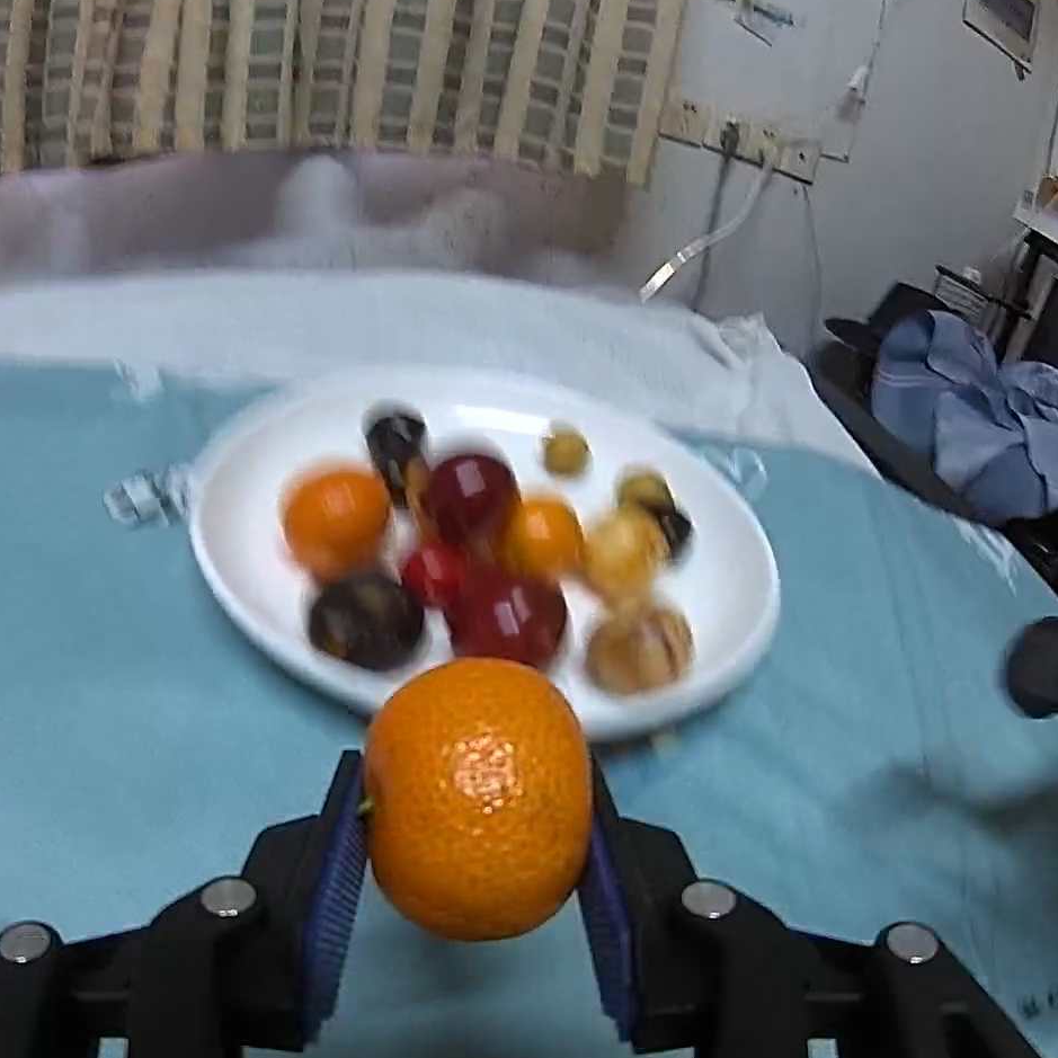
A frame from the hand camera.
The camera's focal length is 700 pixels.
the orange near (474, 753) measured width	0.034 meters
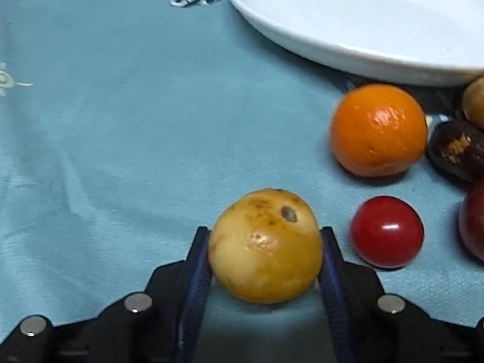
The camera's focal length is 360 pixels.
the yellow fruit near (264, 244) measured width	0.033 meters
